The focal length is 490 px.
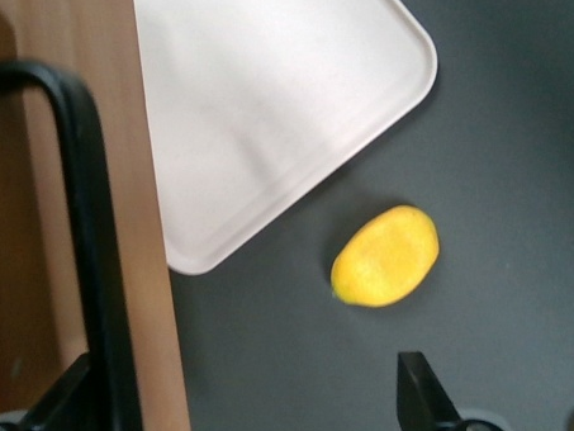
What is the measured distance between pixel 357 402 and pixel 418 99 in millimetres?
235

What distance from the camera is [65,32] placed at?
184 mm

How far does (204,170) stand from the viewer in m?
0.389

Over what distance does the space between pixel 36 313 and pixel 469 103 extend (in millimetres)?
297

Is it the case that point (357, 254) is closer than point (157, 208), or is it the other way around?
point (157, 208)

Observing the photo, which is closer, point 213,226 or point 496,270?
point 496,270

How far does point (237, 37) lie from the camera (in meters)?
0.366

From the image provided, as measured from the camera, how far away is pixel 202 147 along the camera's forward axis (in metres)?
0.386

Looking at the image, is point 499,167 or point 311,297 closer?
point 499,167

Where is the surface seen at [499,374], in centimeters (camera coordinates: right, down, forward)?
(15.5, 11.5, 36.1)

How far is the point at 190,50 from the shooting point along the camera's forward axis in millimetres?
375

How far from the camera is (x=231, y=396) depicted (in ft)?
1.357

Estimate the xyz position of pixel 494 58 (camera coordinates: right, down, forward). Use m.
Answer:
(0.141, -0.107, 0.329)

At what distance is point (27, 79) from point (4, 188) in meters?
0.036

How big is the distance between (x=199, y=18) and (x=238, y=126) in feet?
0.292

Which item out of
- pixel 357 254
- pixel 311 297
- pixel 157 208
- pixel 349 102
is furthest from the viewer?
pixel 311 297

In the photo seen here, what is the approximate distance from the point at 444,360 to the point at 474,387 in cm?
2.9

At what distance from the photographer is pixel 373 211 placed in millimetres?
363

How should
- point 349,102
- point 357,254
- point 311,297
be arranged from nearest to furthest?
point 357,254 < point 349,102 < point 311,297

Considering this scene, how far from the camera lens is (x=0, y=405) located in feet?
0.445

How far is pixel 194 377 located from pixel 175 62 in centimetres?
26.2

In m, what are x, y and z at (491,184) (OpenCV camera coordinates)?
(0.142, -0.022, 0.342)

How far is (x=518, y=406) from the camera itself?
36.1 cm
